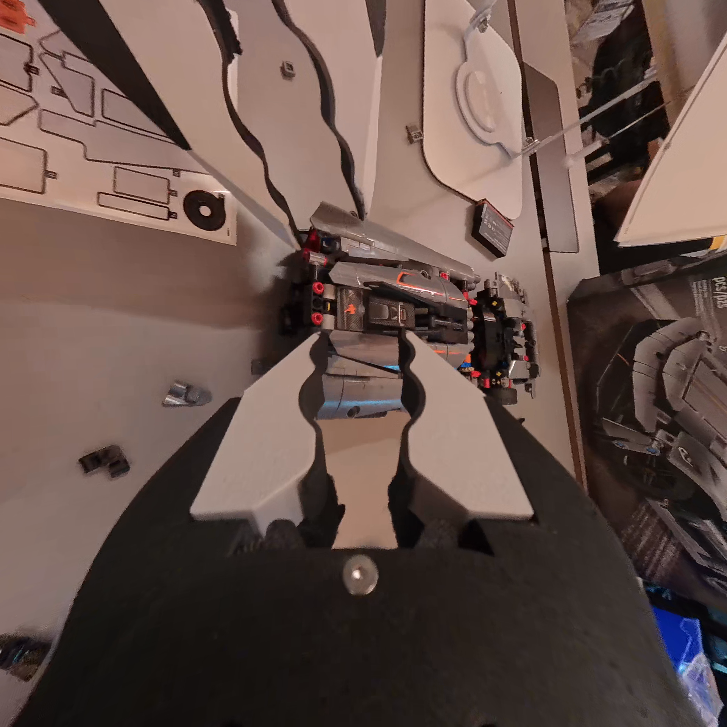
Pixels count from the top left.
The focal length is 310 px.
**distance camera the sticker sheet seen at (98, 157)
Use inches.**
The depth is 6.4 inches.

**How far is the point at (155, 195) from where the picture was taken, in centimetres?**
The depth is 17.7 centimetres.

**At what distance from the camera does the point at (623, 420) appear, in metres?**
Its depth is about 0.400 metres.

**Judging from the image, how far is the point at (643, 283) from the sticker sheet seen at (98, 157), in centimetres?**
Somewhere around 52.6 centimetres.

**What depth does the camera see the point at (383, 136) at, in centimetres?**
27.3 centimetres.

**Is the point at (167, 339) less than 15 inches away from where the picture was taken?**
yes

